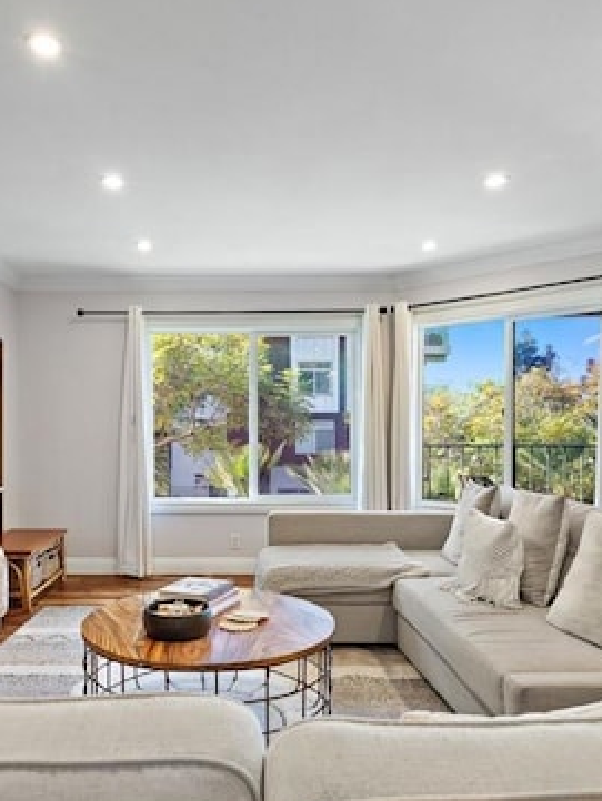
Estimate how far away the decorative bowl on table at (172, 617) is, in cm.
230.1
